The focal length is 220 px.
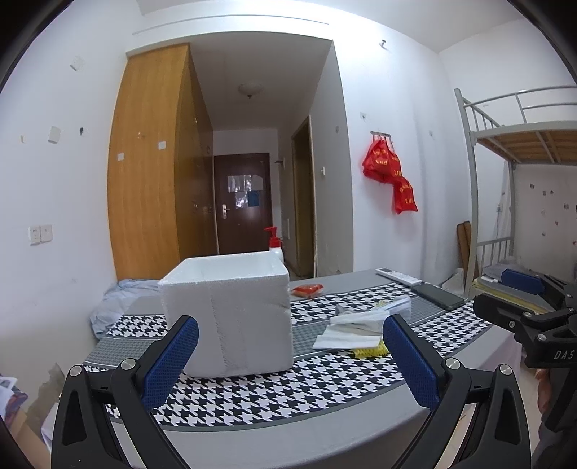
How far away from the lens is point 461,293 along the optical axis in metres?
1.732

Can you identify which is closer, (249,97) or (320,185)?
(320,185)

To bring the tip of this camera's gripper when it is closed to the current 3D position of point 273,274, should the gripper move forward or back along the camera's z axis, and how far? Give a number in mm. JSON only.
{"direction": "forward", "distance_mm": 152}

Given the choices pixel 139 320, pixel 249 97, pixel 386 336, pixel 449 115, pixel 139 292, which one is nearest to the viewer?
pixel 386 336

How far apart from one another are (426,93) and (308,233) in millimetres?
2370

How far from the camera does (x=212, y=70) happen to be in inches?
65.50

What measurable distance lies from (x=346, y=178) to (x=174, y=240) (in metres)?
1.344

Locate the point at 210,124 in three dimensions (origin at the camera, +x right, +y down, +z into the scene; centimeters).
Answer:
(-134.6, -213.3, 313.7)

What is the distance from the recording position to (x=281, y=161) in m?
3.600

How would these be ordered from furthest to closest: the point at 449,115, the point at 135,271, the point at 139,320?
the point at 449,115 → the point at 135,271 → the point at 139,320

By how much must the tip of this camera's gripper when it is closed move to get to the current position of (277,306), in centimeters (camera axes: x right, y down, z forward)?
(-1.6, 3.8, 15.8)

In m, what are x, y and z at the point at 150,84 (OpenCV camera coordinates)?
(-1.106, -1.316, 1.117)

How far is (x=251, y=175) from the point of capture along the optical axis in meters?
3.861

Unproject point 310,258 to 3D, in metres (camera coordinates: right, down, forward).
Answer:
(0.287, 0.109, 3.105)

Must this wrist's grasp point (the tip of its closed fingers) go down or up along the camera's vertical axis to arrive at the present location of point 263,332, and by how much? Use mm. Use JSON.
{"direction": "down", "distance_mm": 77}

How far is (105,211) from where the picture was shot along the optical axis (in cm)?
118.8

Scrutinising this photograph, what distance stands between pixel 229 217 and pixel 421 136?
3300 mm

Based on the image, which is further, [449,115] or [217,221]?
[217,221]

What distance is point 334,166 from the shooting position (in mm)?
1774

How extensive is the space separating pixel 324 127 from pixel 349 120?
0.468m

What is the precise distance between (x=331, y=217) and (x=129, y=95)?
209.5cm

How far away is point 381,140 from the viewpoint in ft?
4.801

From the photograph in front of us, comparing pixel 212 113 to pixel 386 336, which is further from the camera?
pixel 212 113

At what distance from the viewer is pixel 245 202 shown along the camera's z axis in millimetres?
3924

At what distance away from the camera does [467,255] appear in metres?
1.850

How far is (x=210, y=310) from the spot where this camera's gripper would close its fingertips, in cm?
17.8

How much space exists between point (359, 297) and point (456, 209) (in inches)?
82.45
